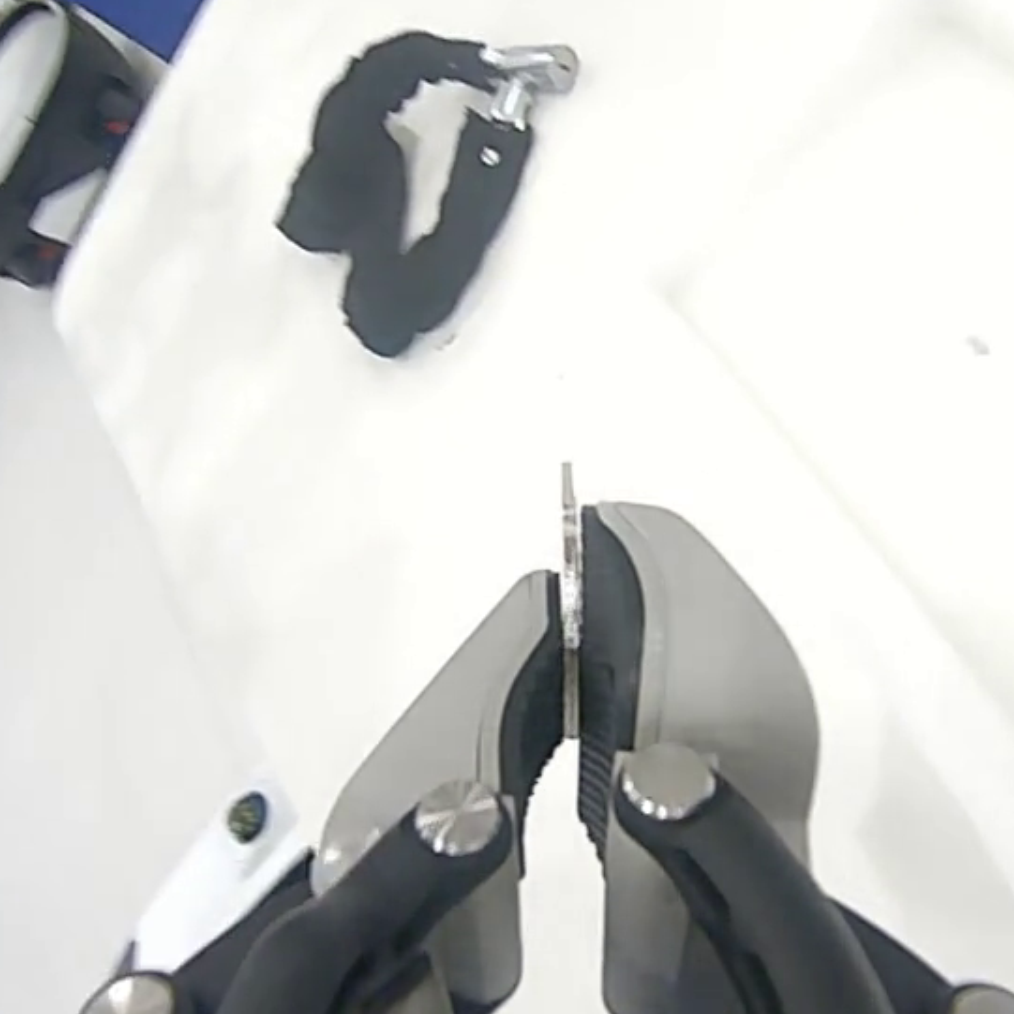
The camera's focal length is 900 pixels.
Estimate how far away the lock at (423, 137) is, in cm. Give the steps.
Physical size ≈ 13.9 cm
Endpoints: (343, 311), (470, 39)
Apparent size = √((470 - 343)² + (311 - 39)²) = 300 px
Depth = focal length · physical size / apparent size = 900 · 13.9 / 300 = 41.7 cm
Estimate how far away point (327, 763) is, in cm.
38.5
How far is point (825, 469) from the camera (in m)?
0.28
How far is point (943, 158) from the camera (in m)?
0.28
